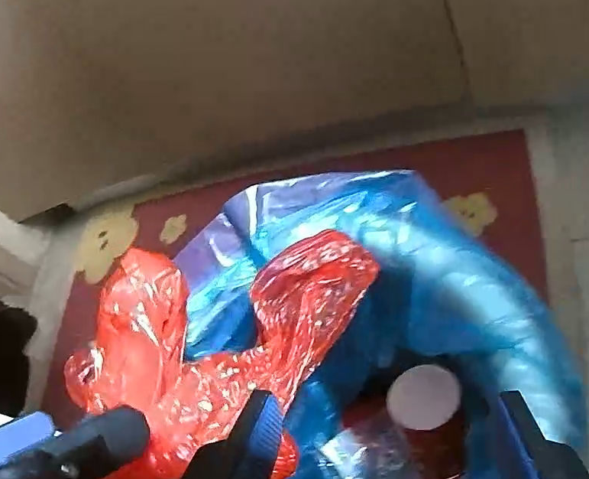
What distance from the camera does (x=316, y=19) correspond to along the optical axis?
451mm

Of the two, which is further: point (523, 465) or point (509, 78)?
point (509, 78)

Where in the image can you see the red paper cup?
(426,419)

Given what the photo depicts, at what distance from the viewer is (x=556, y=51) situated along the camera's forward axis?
41.3cm

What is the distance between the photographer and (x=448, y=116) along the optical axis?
61.7 cm

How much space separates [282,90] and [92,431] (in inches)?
18.97

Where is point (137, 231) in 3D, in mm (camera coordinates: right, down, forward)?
(-283, -18, 813)

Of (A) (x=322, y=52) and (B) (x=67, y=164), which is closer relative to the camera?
(A) (x=322, y=52)

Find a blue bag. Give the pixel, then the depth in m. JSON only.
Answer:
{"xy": [525, 343], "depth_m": 0.165}

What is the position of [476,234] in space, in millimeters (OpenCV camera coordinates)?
(208, -8, 515)

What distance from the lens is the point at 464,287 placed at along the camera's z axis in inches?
7.51

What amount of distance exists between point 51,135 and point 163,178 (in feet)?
0.721

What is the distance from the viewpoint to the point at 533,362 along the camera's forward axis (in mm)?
160

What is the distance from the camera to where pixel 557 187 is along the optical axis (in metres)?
0.494

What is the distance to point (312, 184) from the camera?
247 millimetres

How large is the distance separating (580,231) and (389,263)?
1.183ft

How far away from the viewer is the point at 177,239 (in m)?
0.747

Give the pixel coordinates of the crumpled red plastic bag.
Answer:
(207, 395)
